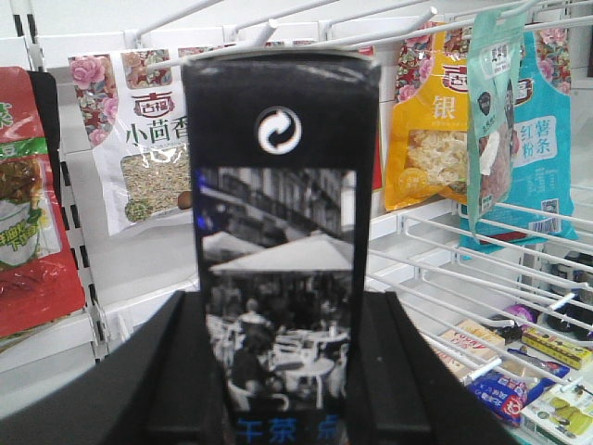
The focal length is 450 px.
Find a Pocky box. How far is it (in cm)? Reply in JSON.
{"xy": [283, 120], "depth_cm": 7.0}
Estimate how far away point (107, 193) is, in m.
0.46
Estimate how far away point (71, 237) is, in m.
0.51
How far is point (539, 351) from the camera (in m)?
0.96
